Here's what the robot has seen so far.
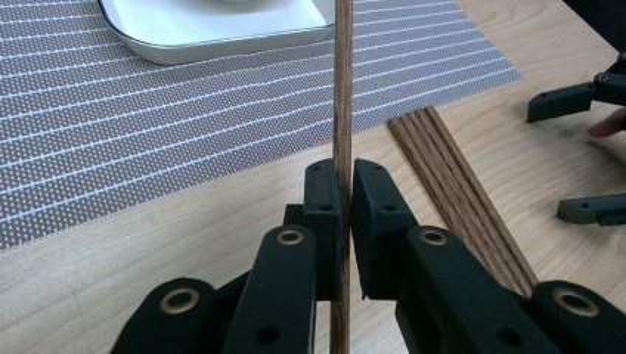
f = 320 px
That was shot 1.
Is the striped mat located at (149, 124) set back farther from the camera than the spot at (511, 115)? No
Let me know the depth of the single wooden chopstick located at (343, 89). Roughly 3.9 inches
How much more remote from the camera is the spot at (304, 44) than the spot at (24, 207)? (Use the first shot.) Roughly 3.5 inches
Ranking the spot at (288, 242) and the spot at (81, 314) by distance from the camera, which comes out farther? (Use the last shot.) The spot at (81, 314)
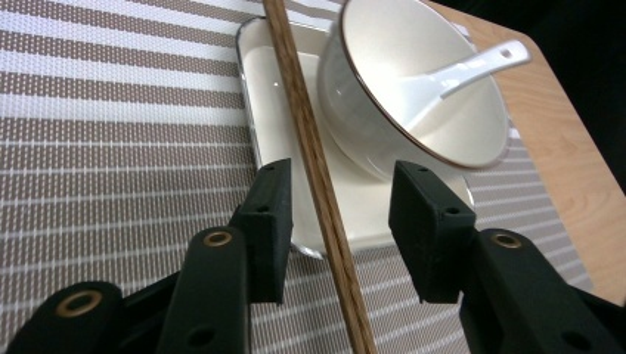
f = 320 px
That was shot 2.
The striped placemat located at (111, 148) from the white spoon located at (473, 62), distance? Roughly 7.9 inches
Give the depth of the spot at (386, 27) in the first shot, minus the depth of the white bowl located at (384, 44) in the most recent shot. 2.2 inches
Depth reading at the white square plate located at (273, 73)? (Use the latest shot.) Roughly 8.0 inches
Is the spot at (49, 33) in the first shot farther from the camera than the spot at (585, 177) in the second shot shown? No
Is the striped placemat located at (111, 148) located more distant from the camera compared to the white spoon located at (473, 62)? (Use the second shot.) No
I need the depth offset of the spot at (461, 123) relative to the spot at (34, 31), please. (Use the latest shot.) Roughly 2.4 inches
